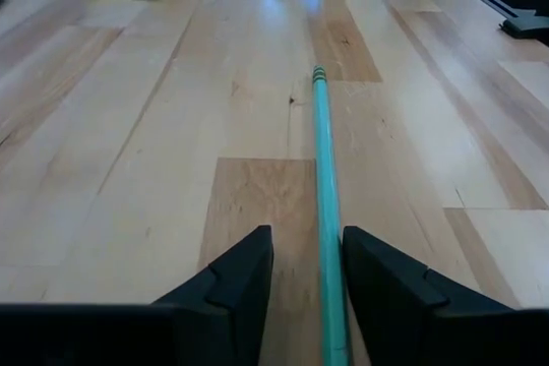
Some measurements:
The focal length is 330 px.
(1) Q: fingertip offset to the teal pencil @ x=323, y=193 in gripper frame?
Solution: right: 0.9 cm, up: 0.5 cm, forward: 3.4 cm
